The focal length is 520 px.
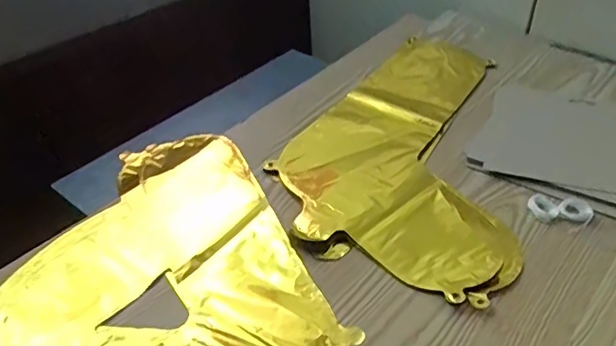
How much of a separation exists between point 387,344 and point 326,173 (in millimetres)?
197

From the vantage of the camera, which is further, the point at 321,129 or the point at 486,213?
the point at 321,129

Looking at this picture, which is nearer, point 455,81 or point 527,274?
point 527,274

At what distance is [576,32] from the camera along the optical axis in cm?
73.9

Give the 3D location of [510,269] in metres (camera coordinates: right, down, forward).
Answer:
(0.169, 0.080, 0.432)

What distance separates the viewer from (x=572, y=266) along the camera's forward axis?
1.422 ft

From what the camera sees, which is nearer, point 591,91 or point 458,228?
point 458,228

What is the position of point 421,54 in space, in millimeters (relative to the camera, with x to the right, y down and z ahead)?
(161, -167, 734)

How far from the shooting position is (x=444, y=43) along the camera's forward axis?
761 millimetres

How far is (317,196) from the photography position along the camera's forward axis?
501 millimetres

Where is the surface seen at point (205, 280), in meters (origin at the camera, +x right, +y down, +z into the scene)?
(-0.086, 0.091, 0.435)

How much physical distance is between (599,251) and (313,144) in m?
0.29

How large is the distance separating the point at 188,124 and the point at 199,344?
0.37 metres

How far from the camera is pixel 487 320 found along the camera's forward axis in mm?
397

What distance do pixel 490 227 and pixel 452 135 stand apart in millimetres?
144

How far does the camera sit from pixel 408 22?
2.691 ft

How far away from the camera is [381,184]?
520 millimetres

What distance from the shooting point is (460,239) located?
1.500ft

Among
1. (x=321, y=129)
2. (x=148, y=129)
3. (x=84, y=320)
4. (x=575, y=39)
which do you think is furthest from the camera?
(x=575, y=39)

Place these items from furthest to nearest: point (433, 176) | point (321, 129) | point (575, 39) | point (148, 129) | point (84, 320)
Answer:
point (575, 39), point (148, 129), point (321, 129), point (433, 176), point (84, 320)

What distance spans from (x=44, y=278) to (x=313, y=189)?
24.8cm

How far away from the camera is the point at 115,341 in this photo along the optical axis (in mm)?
392

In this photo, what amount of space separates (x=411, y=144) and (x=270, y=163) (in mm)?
159
